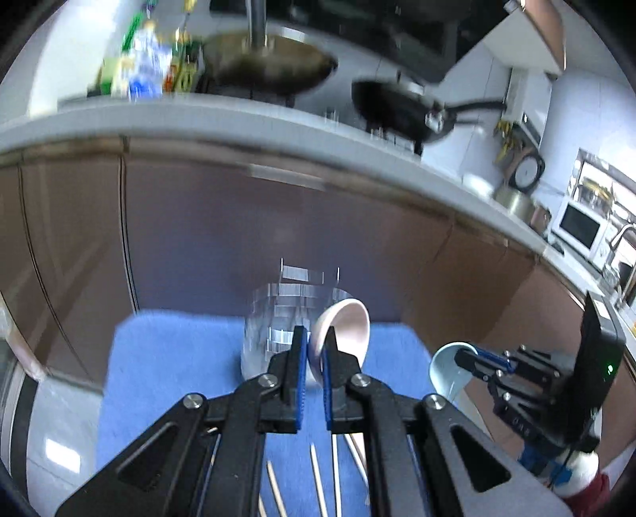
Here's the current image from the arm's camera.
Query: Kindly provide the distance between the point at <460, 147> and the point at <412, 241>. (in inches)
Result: 35.0 in
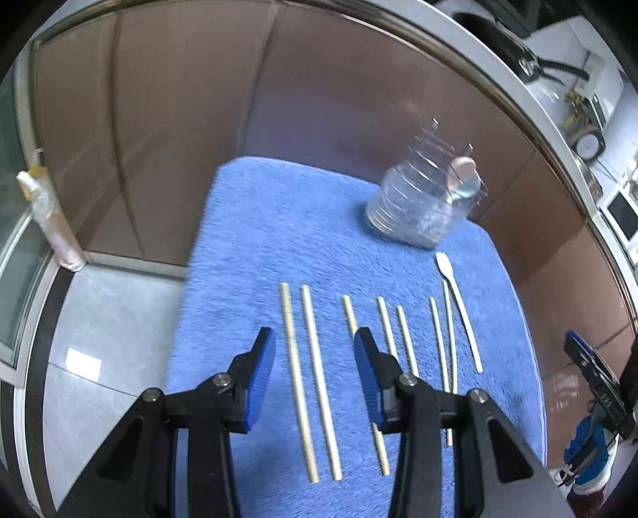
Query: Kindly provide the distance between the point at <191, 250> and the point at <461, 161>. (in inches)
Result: 23.0 in
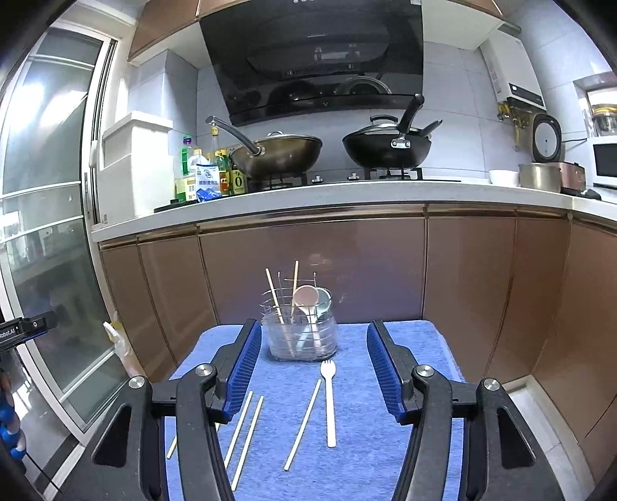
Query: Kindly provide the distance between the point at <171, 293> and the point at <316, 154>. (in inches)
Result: 25.5 in
